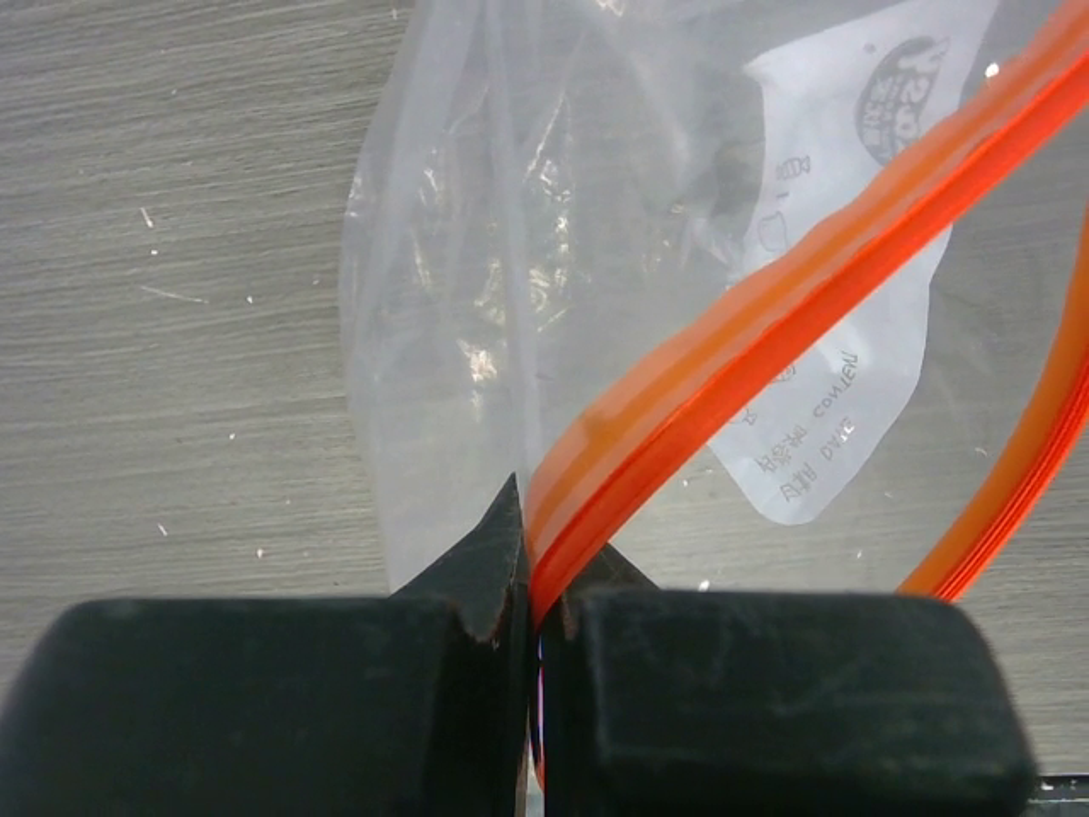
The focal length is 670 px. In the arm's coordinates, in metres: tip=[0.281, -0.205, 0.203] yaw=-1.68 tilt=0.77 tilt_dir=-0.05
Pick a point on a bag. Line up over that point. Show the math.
Bag: at (712, 268)
Spot straight below the gripper: (560, 401)
Gap right in the image ≈ 0.073 m
Gap up in the image ≈ 0.067 m
Image right, in the arm's axes = (cos(yaw), sin(yaw)) = (cos(-1.68), sin(-1.68)) = (-0.109, -0.994)
Image up, in the arm's axes = (-sin(yaw), cos(yaw)) = (0.994, -0.109)
Move = gap right · image right + gap up · image up = 0.073 · (-0.109, -0.994) + 0.067 · (0.994, -0.109) = (0.059, -0.080) m
Target = tip + move = (0.281, -0.205) + (0.059, -0.080) = (0.340, -0.285) m
Length of the move = √(0.059² + (-0.080)²) = 0.099 m
Lined up to begin with (within 0.02 m)? 0.099 ≥ 0.02, so no
